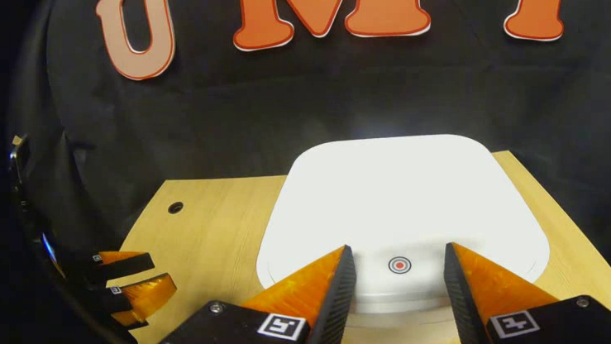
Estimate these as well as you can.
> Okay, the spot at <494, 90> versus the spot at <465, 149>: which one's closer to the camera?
spot at <465, 149>
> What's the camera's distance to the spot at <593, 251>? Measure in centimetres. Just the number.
25.5
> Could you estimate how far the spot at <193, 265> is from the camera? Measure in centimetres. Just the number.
51.7
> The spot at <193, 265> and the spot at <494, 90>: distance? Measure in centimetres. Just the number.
77.3
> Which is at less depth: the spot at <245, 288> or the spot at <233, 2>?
spot at <233, 2>
